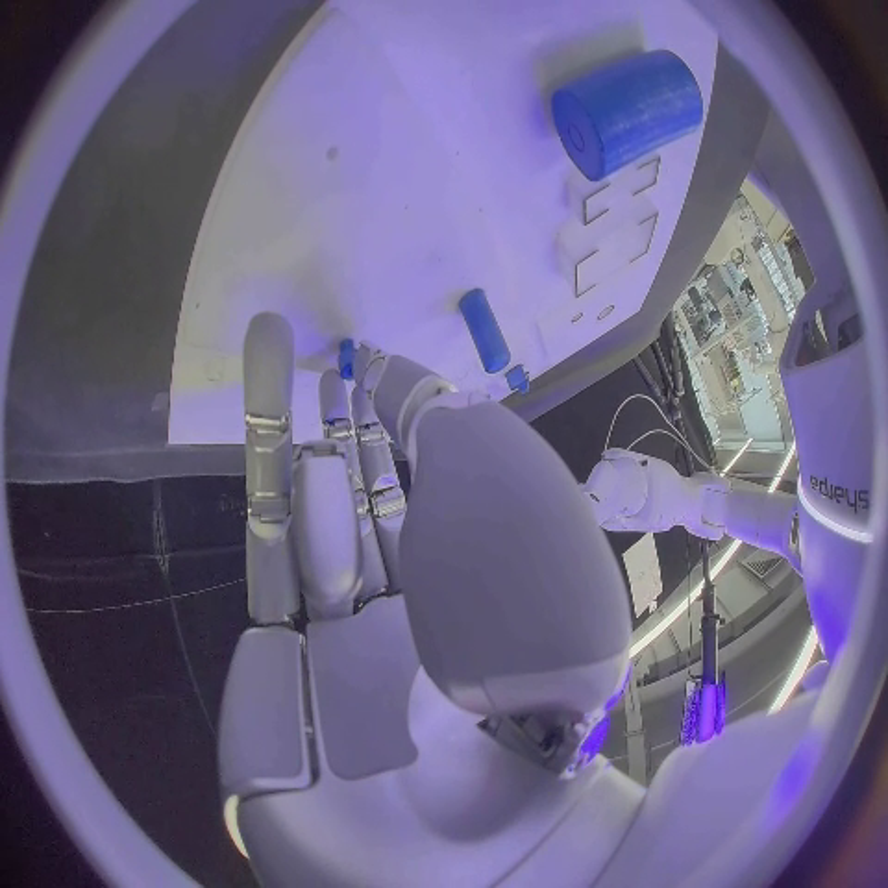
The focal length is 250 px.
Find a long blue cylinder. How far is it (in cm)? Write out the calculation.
Position in the image: (476, 309)
Edges: (468, 293), (500, 368)
Size in the image = √((500 - 468)² + (368 - 293)²) = 82 px
Real size ≈ 4.2 cm
Depth = focal length × real size / size in the image = 250 × 4.2 / 82 = 12.8 cm
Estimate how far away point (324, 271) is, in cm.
9.9
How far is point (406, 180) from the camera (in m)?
0.08
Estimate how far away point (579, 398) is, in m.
0.71
